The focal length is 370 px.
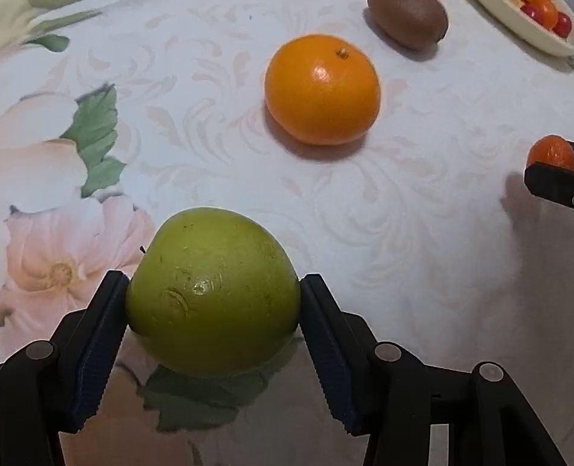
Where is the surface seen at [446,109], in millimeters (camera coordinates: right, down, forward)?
(110, -78, 223)

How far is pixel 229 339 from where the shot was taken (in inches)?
3.73

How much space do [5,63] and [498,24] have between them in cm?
43.7

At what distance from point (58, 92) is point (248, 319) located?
0.578ft

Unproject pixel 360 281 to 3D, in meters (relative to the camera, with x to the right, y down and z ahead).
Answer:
(0.035, 0.023, 0.171)

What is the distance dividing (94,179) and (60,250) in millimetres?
39

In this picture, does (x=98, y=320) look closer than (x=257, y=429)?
Yes

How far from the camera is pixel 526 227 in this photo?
0.204m

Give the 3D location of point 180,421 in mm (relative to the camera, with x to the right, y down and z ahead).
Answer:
(-40, 80, 135)

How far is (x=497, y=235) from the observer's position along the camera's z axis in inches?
7.75

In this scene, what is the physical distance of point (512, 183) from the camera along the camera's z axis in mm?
214

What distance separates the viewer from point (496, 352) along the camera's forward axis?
172 millimetres

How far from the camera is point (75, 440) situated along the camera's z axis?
4.72 inches

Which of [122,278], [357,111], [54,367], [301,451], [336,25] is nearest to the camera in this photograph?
[54,367]

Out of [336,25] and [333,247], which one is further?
[336,25]

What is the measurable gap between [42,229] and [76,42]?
0.130m

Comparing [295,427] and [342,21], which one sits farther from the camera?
[342,21]

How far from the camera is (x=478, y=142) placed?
219mm

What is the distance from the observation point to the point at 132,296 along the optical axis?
0.312ft

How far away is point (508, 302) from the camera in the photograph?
184 mm

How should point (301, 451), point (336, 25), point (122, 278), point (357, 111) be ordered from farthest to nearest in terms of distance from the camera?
point (336, 25)
point (357, 111)
point (301, 451)
point (122, 278)

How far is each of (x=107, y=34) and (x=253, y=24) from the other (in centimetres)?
9.8

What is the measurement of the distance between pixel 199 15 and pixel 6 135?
0.149m
